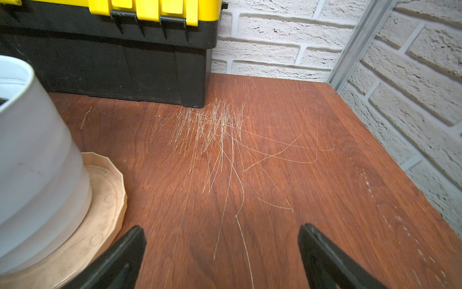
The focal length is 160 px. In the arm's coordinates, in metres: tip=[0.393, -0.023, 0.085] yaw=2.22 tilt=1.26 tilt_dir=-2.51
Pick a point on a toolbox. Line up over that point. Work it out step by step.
Toolbox: pixel (124, 49)
Spot straight below the gripper: (217, 263)
Error right in the picture ≈ -0.137 m
Error up in the picture ≈ 0.202 m
Picture right, in the arm's axes = (cos(yaw), sin(yaw)) = (cos(2.22), sin(2.22)) = (-0.605, 0.797)
Picture up, in the arm's axes = (-sin(yaw), cos(yaw)) = (-0.797, -0.605)
Move = error right · picture right + error up · picture up = -0.137 · (-0.605, 0.797) + 0.202 · (-0.797, -0.605) = (-0.078, -0.231) m
Goal = tip + move = (0.393, -0.023) + (-0.078, -0.231) = (0.315, -0.254) m
Length of the move = √((-0.078)² + (-0.231)²) = 0.244 m
Lined up before the move (within 0.02 m)? 0.244 ≥ 0.02, so no
